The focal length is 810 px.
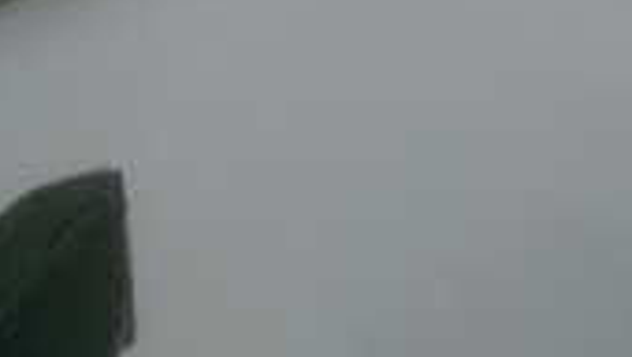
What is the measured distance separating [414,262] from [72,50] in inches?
6.89

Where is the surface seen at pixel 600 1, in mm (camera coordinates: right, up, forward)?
(115, 71, 319)

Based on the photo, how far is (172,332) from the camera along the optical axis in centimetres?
23.8

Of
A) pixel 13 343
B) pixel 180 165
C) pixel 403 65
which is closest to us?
pixel 13 343

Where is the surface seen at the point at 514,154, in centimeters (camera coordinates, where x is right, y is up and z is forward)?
(6.7, 0.8, 26.9)

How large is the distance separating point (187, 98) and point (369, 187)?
0.275ft

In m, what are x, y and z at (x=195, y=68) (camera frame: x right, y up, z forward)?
(-0.046, 0.043, 0.317)

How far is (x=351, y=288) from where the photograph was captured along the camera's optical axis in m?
0.241

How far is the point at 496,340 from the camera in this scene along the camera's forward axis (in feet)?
0.735

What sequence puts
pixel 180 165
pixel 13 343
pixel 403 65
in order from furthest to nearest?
1. pixel 403 65
2. pixel 180 165
3. pixel 13 343

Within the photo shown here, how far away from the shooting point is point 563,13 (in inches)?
12.46

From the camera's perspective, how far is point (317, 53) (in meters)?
0.316

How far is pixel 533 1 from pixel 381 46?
67 millimetres

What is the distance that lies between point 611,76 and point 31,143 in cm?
21.3

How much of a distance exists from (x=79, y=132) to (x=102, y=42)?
53 mm

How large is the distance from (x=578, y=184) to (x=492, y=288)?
50mm

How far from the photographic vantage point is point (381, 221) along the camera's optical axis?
257 mm

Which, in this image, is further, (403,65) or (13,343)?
(403,65)

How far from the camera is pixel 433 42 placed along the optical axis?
313 mm

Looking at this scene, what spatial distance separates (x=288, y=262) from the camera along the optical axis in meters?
0.250

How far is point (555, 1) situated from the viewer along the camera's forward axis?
1.056ft
